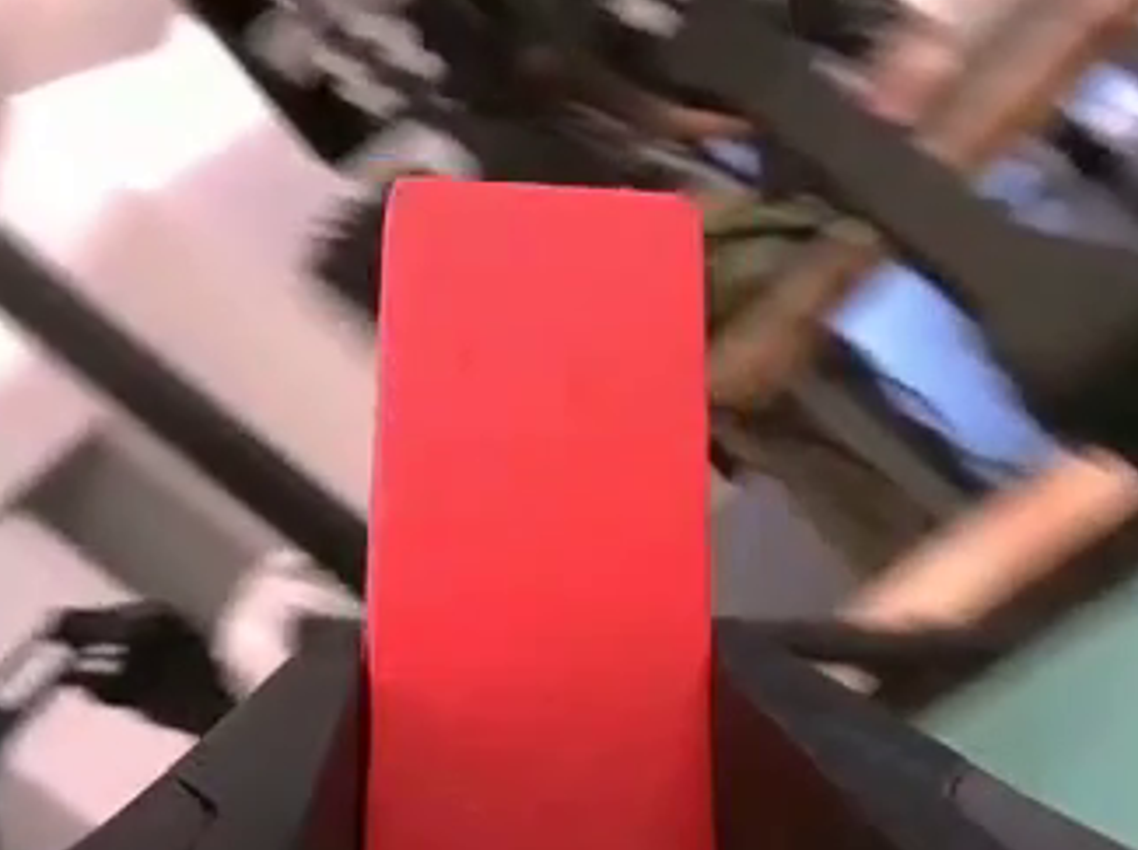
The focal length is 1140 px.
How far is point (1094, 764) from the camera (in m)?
0.539
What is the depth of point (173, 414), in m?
0.689
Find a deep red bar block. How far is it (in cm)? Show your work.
Location: (540, 445)
Edge pixels: (372, 554), (705, 554)
Size in the image = 705 - 372 = 333 px
Real size ≈ 3.1 cm
Distance = focal length × real size / size in the image = 1140 × 3.1 / 333 = 10.6 cm
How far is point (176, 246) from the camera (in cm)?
396.8
